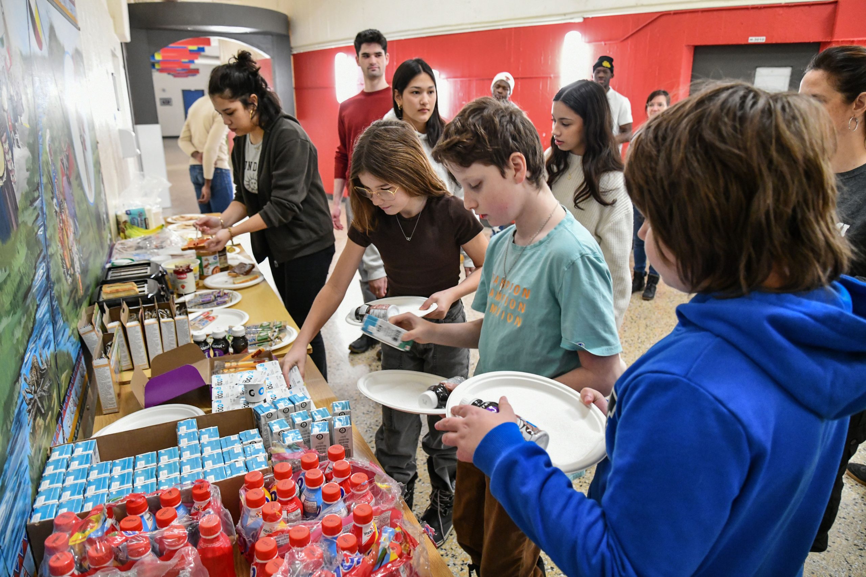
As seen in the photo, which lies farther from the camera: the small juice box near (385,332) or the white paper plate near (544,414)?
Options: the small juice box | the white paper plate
the small juice box
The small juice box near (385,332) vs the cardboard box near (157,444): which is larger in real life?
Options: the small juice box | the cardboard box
the cardboard box
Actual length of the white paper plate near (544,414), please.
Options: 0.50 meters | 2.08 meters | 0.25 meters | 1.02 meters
0.25 meters
